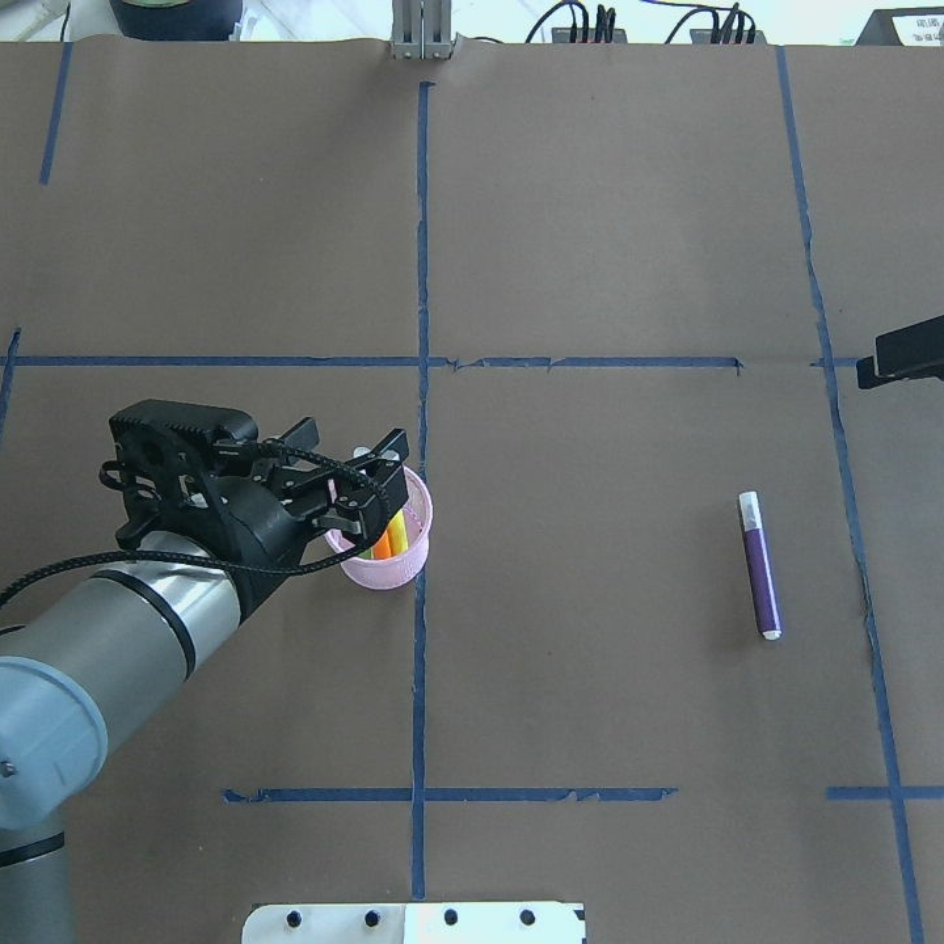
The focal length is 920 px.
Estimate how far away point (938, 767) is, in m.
0.767
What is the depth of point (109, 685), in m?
0.435
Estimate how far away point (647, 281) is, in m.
0.934
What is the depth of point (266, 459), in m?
0.607
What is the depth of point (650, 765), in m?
0.768
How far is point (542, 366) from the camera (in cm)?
89.8
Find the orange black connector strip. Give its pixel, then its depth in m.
(573, 34), 1.130 m
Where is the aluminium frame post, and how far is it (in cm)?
(418, 29), 99.2 cm
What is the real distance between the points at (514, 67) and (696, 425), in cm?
46.7
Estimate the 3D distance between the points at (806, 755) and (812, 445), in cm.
28.5
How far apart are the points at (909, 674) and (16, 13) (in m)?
1.297
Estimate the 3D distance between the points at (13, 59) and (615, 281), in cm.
71.7
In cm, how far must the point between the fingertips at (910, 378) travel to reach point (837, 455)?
18.9
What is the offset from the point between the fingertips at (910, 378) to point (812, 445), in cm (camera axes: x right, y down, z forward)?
0.1, 4.5, 18.5
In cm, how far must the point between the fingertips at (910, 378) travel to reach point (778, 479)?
19.3
